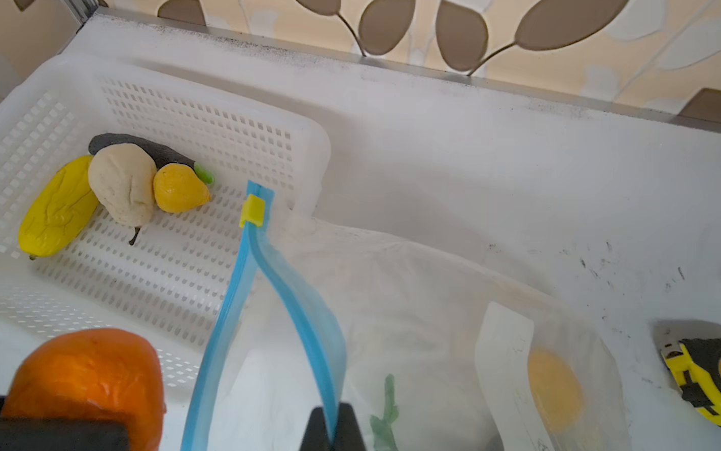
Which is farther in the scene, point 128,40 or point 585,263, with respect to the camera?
point 128,40

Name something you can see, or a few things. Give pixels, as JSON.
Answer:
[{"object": "zipper", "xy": [219, 351]}]

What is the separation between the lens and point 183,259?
14.63 inches

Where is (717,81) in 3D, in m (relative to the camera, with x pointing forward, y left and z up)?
(0.455, -0.432, 0.164)

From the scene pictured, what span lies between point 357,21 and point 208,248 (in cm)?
36.4

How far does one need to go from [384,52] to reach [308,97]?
140 mm

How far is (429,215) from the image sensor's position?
0.411 metres

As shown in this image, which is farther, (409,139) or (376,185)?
(409,139)

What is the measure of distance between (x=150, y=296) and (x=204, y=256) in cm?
6.8

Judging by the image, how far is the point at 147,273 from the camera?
363 millimetres

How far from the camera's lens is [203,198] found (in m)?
0.384

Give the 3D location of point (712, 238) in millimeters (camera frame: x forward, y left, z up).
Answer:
(411, -386, -14)

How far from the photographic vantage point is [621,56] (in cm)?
45.7

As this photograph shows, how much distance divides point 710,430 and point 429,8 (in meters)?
0.509

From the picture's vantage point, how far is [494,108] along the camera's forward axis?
0.481 meters

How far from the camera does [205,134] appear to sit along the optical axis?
15.08 inches

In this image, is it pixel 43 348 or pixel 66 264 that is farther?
pixel 66 264

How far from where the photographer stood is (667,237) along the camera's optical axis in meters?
0.409
